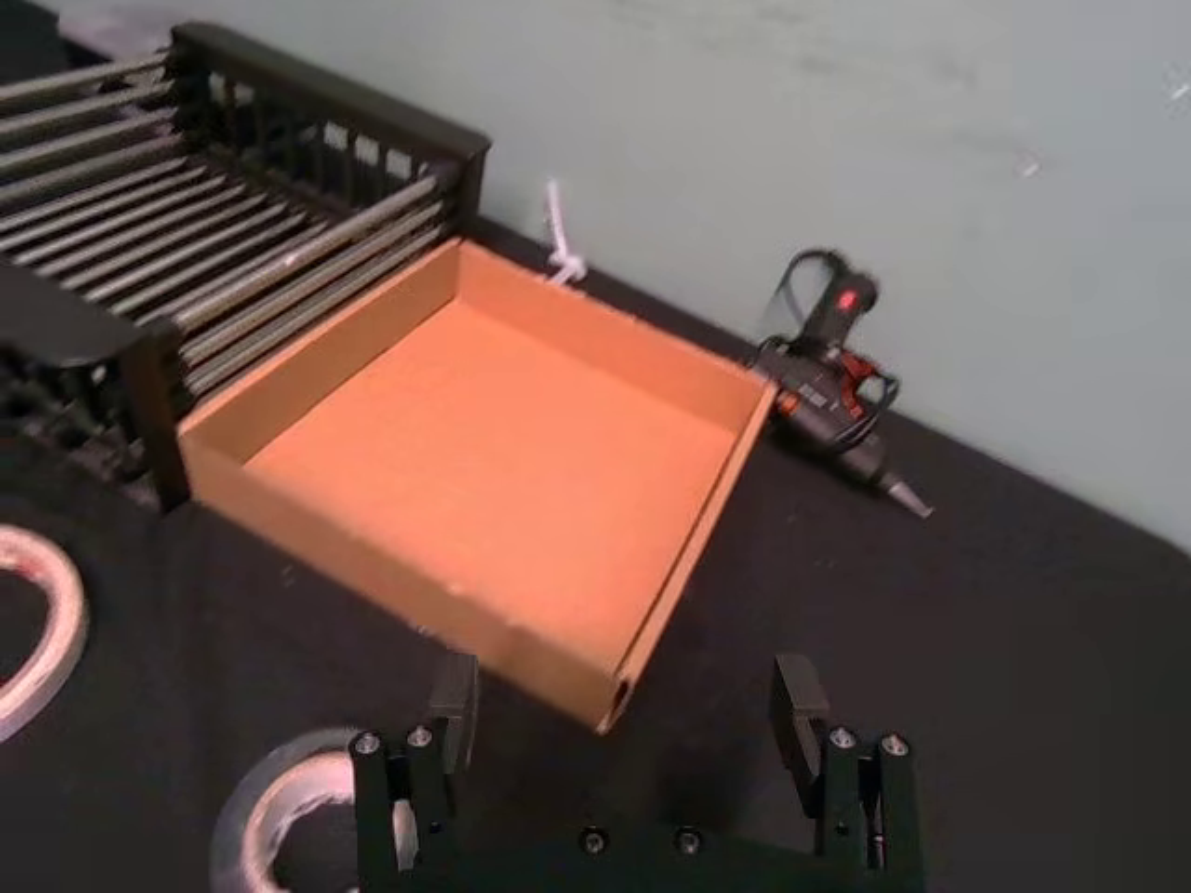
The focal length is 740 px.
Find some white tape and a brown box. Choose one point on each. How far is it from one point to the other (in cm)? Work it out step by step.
White tape: pixel (30, 557), depth ≈ 26.3 cm
Brown box: pixel (490, 451), depth ≈ 35.7 cm
Difference across the image ≈ 15.8 cm
Depth difference = 35.7 - 26.3 = 9.4 cm
Distance = sqrt(difference across the image^2 + depth difference^2) = sqrt(15.8^2 + 9.4^2) = 18.4 cm
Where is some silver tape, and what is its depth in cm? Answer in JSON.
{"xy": [304, 776], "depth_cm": 22.9}
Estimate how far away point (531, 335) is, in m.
0.428
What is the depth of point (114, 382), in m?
0.246
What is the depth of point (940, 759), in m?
0.292
